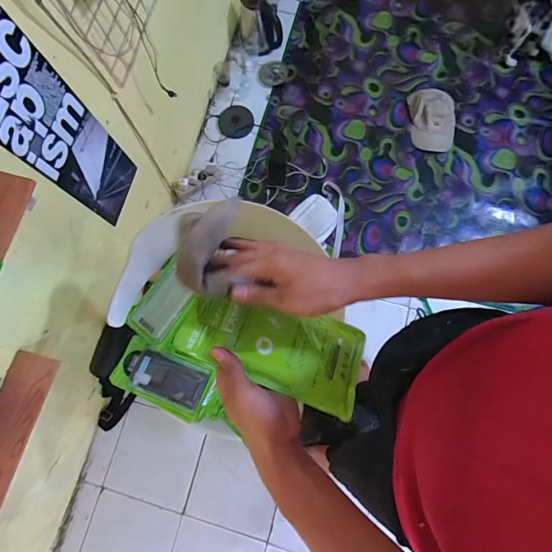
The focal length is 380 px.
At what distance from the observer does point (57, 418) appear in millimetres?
1092

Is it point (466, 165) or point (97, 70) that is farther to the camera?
point (466, 165)

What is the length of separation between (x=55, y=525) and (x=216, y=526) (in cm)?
51.4

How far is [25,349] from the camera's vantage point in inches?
35.29

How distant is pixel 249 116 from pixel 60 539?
166.0 centimetres

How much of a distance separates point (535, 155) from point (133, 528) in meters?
2.047

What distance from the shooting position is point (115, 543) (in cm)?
126.1

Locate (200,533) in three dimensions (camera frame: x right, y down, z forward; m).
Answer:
(-0.249, 0.852, 1.246)

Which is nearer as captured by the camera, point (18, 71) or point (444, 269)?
point (444, 269)

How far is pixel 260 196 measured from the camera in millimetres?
1487

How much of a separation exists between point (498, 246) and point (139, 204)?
112.1cm

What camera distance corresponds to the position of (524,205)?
1479mm

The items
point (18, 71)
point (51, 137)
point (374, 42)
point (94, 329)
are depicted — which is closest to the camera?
point (18, 71)

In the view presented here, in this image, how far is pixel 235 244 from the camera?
43.3 cm

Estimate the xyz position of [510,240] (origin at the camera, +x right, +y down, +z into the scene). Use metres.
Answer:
(0.222, -0.033, 0.356)

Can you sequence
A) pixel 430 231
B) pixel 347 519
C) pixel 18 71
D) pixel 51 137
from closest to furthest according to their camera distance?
pixel 347 519 < pixel 18 71 < pixel 51 137 < pixel 430 231

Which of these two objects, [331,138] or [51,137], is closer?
[51,137]

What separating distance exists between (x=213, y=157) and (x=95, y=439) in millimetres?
1097

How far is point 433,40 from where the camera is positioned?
64.55 inches

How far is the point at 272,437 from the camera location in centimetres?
35.4

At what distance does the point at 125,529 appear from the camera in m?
1.266

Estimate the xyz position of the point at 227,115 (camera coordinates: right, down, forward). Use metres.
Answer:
(-0.201, -0.668, 1.565)

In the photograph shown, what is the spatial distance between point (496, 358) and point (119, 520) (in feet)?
4.594
